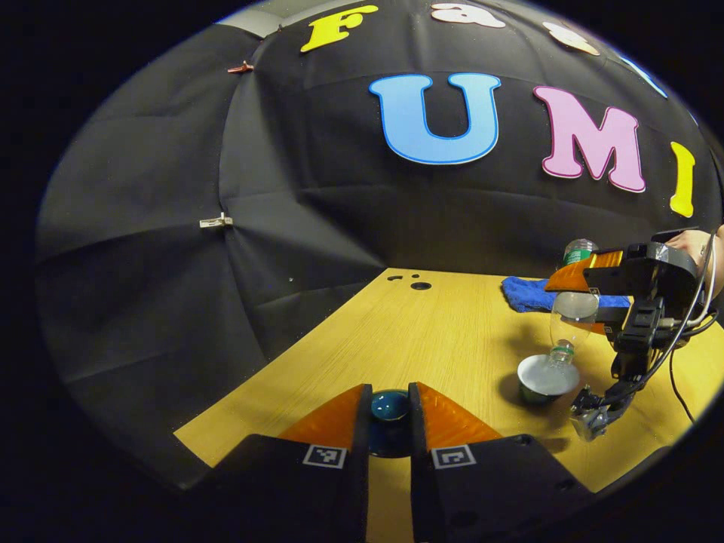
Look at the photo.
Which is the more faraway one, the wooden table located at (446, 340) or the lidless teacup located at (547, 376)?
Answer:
The wooden table, I'd say.
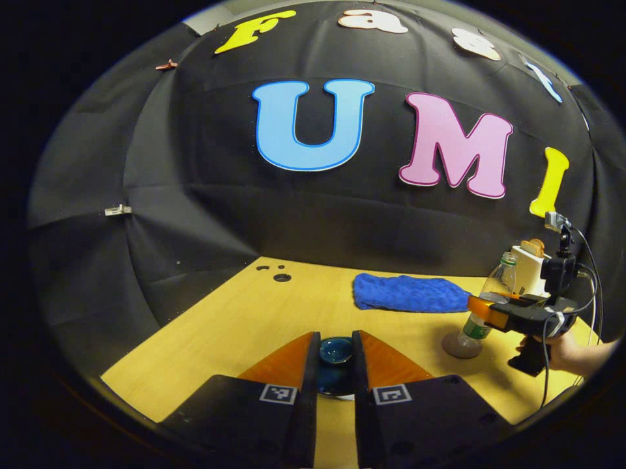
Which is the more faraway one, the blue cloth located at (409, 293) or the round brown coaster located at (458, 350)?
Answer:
The blue cloth, I'd say.
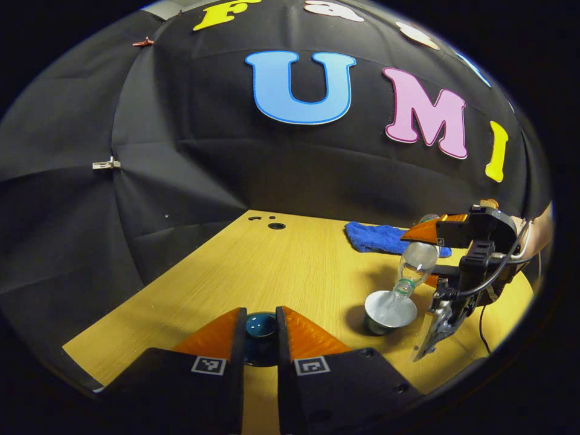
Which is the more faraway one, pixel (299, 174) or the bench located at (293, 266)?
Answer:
Pixel (299, 174), I'd say.
